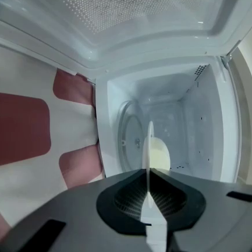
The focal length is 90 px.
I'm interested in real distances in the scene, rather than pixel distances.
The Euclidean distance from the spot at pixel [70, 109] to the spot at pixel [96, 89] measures 5.8 cm.
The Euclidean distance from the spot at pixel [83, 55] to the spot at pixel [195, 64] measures 16.4 cm.
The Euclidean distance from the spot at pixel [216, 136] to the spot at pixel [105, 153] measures 19.5 cm.
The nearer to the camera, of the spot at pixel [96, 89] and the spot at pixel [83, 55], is the spot at pixel [83, 55].
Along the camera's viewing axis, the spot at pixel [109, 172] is 15.4 cm out.
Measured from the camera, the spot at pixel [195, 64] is 9.3 cm away.
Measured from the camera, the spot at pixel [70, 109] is 13.5 cm away.
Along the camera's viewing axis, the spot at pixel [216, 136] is 9.7 cm out.
